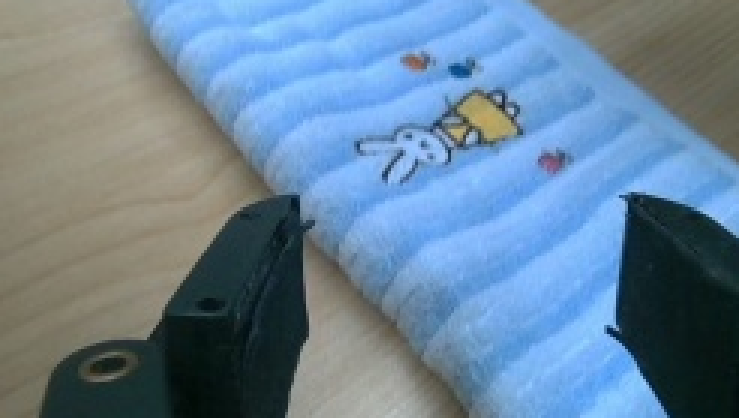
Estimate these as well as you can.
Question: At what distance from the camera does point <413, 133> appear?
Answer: 204 mm.

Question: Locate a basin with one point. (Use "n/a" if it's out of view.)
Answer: n/a

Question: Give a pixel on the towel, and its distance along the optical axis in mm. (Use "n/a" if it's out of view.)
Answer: <482, 193>, 192 mm

